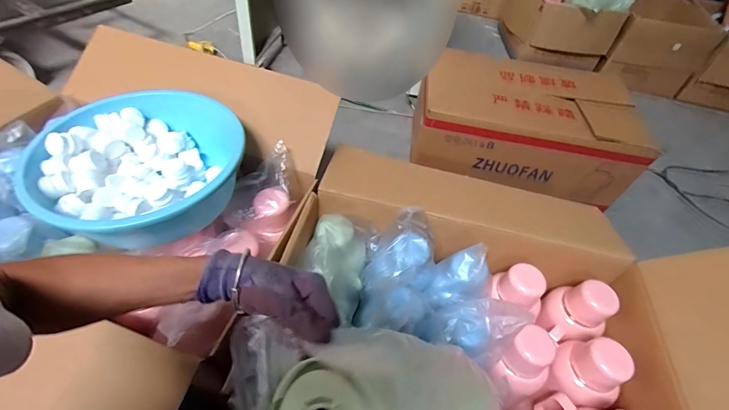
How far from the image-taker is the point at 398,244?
72.1cm

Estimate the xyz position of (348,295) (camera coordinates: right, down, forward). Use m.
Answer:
(-0.033, 0.180, 0.717)

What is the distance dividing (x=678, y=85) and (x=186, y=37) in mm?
2732

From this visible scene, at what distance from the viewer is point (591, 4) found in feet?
5.640

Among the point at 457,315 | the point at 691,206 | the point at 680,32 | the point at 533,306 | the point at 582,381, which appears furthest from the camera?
the point at 680,32

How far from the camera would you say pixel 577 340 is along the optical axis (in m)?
0.753

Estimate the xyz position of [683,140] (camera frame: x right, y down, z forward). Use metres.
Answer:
(1.439, -0.291, 1.614)

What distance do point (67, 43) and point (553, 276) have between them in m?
2.226

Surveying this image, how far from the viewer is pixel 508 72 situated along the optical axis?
4.056 ft

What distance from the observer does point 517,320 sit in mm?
584

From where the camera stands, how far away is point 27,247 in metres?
0.748

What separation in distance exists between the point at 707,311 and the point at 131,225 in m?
1.030

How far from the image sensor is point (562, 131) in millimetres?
1102

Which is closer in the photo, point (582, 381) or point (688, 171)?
point (582, 381)

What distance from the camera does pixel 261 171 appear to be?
0.824 metres

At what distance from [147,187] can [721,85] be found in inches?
105.84

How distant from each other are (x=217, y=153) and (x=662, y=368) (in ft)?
3.343

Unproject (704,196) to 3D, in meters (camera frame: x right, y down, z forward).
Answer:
(1.389, -0.036, 1.461)

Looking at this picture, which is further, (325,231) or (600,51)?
(600,51)

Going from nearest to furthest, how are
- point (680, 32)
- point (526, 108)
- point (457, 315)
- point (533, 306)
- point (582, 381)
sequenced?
point (457, 315)
point (582, 381)
point (533, 306)
point (526, 108)
point (680, 32)

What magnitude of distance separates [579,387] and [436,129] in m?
0.750

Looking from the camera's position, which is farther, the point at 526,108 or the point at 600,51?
the point at 600,51

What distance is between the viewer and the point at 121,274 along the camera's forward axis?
0.341 metres
